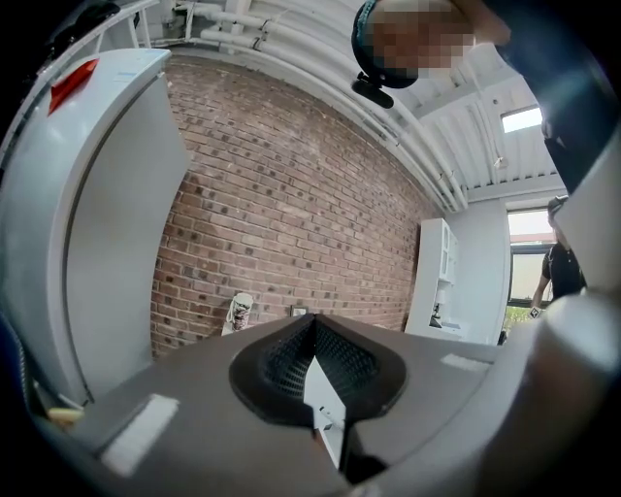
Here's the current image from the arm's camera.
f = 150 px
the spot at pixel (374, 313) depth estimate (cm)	112.6
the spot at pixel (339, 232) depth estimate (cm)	96.1
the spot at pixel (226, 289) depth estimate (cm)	65.4
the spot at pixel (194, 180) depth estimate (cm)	57.9
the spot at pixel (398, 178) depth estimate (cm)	133.9
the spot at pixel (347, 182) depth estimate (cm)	100.6
